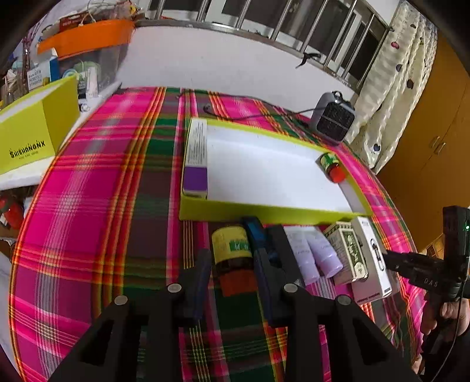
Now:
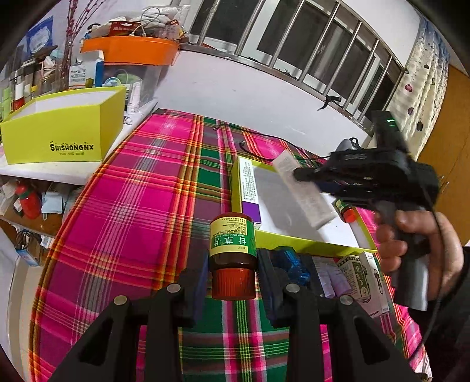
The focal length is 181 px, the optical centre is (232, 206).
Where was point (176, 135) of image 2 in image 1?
[133, 110]
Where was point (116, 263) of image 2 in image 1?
[61, 258]
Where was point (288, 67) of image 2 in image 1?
[258, 26]
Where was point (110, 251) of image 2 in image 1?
[56, 246]
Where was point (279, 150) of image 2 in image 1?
[251, 110]
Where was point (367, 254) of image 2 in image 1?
[362, 220]
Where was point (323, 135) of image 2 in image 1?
[305, 93]
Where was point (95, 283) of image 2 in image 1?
[46, 282]
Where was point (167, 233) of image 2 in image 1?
[108, 217]
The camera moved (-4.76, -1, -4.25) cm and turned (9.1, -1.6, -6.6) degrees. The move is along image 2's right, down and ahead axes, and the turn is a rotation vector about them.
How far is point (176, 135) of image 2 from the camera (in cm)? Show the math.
Same point in image 1: (133, 110)
Lens distortion: too large to triangulate
Depth by eye ≈ 35.8 cm
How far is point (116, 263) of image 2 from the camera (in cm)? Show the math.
Same point in image 1: (61, 258)
Lens distortion: too large to triangulate
Depth by eye ≈ 14.4 cm
